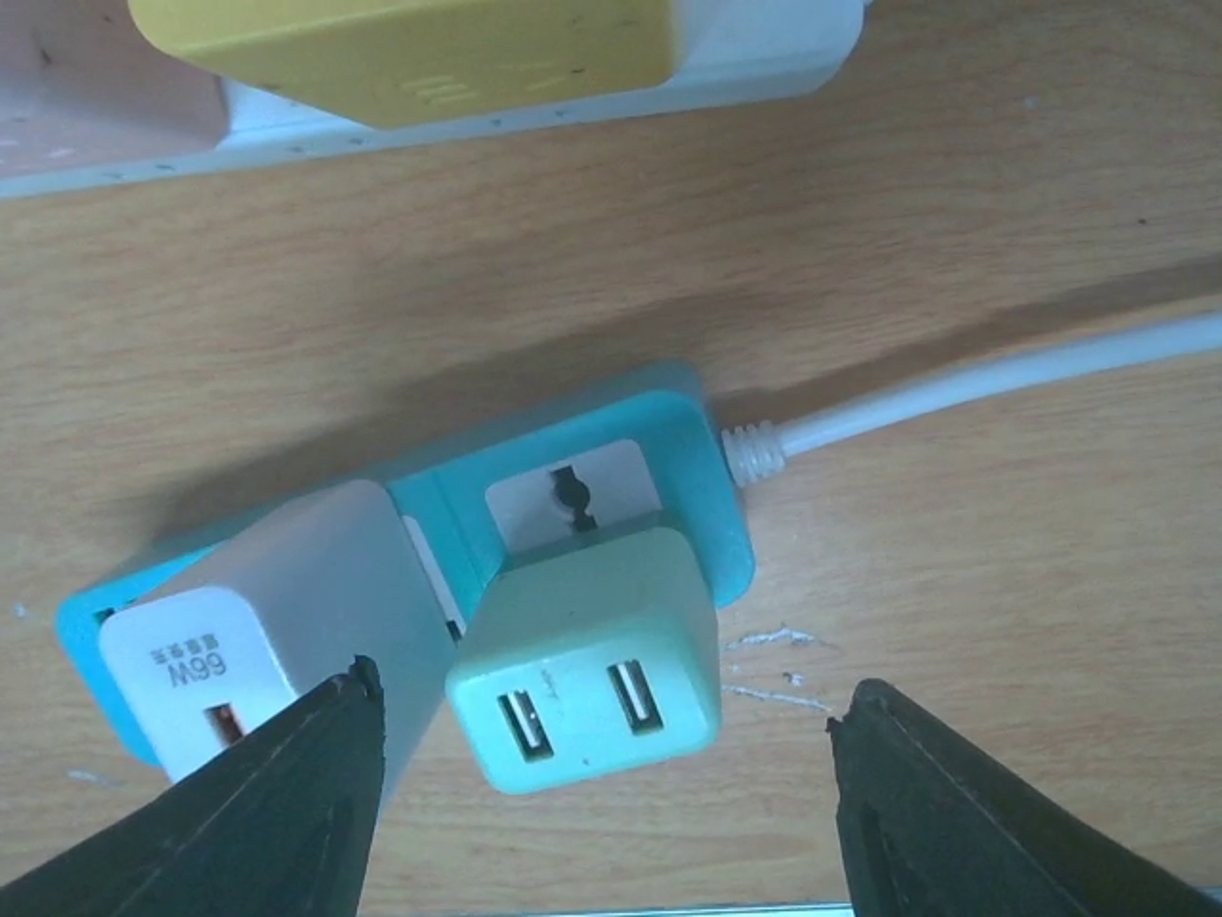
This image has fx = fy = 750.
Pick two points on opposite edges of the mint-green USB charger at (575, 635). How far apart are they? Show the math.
Physical size ~ 3.9 cm
Opposite edges: (555, 559), (612, 773)
Apparent size = sqrt((612 - 555)**2 + (773 - 559)**2) = 221 px
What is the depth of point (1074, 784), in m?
0.194
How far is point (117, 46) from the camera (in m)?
0.110
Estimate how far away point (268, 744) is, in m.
0.071
